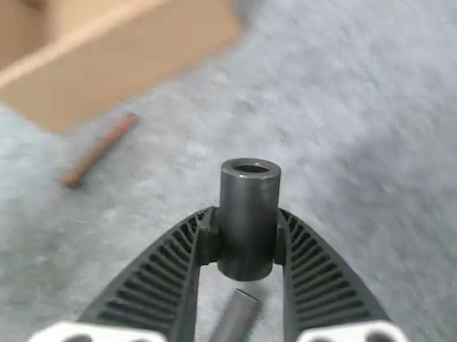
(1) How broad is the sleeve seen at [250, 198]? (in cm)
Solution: 2.0 cm
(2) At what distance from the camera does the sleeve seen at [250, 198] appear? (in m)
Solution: It's 0.116 m away.
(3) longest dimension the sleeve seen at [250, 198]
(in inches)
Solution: I'd say 1.7 in.
